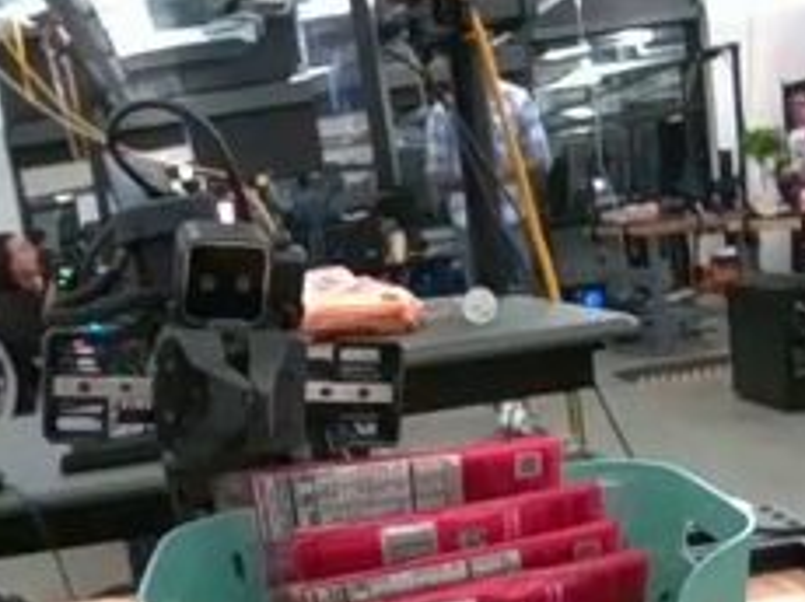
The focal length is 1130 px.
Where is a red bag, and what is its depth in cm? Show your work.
Pixel: (344, 551)
Edges: (272, 563), (603, 505)
Size in pixels = sqrt((603 - 272)^2 + (563 - 505)^2) = 336 px
True size ≈ 16.8 cm
Distance = focal length * true size / size in pixels = 1130 * 16.8 / 336 = 56.5 cm
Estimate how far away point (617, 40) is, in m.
5.21
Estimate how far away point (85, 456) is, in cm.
110.3
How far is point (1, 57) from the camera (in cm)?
476.8
